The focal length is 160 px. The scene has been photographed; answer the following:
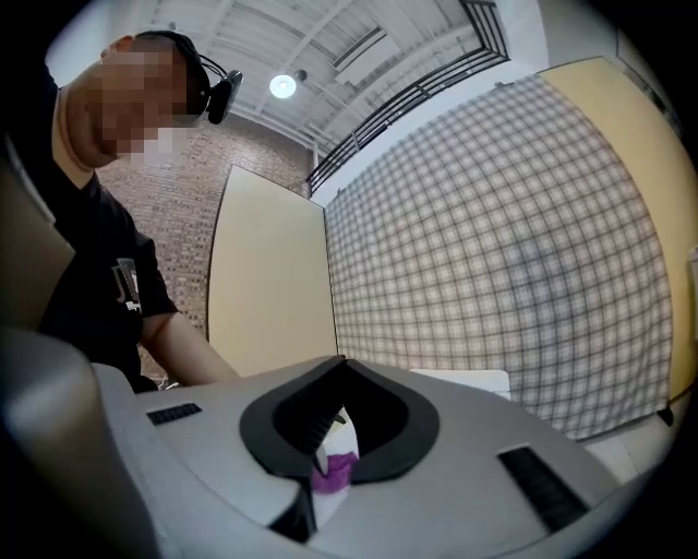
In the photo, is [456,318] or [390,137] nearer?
[456,318]

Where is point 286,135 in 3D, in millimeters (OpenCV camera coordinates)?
(-1501, -3398, 3103)

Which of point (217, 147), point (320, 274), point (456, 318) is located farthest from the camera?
point (217, 147)

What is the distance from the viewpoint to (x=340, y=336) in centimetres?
119.5

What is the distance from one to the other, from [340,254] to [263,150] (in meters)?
3.221

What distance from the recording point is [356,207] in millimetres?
1152

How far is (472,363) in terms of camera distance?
0.556 metres

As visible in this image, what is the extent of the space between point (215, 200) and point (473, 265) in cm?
300.4

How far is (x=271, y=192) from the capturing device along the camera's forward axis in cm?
105.6

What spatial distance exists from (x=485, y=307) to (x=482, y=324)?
73 mm

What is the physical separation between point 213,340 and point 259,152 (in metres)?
3.538

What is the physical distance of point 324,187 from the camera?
2.735 metres

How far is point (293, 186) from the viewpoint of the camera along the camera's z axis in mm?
2966

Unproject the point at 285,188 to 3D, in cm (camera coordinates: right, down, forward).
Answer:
(-50.4, -70.5, 116.8)

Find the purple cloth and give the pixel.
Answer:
[332, 468]

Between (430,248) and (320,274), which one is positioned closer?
(430,248)

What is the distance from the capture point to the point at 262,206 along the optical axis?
983 millimetres

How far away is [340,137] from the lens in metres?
3.487
